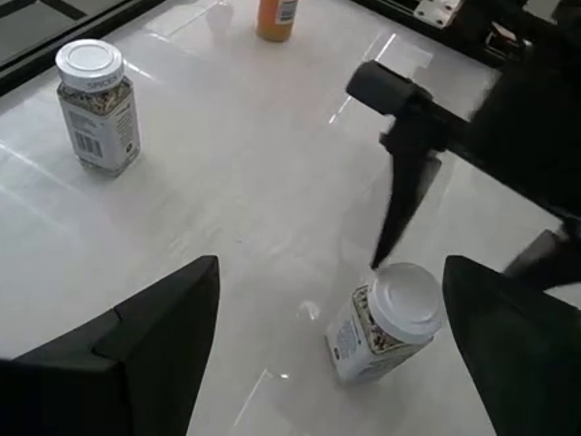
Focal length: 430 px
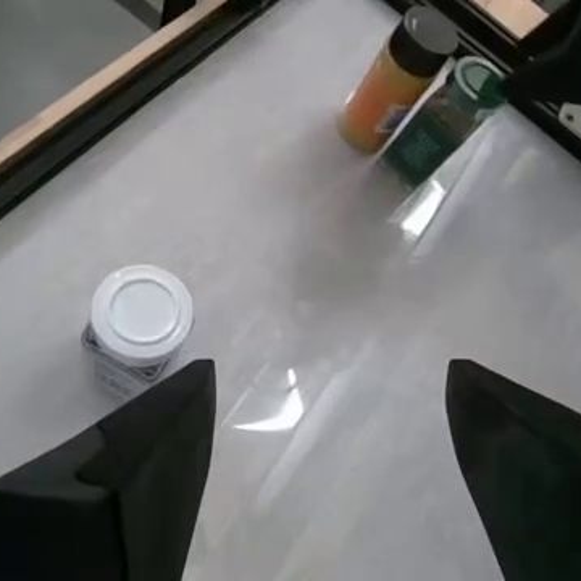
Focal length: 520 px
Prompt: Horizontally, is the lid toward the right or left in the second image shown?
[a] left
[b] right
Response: [a]

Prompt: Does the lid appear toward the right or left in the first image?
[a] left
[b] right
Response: [a]

